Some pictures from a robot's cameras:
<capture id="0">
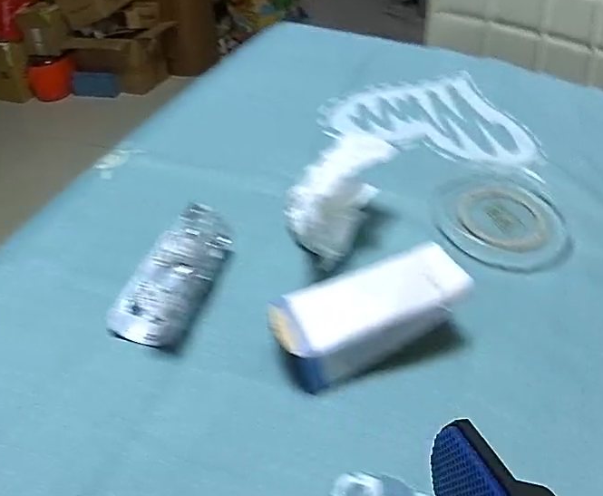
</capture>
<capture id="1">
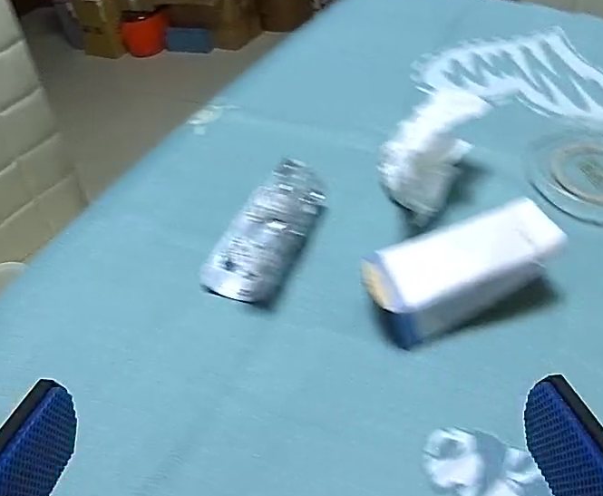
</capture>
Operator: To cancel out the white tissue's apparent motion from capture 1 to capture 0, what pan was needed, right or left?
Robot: left
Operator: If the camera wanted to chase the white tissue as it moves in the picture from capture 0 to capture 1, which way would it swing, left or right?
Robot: right
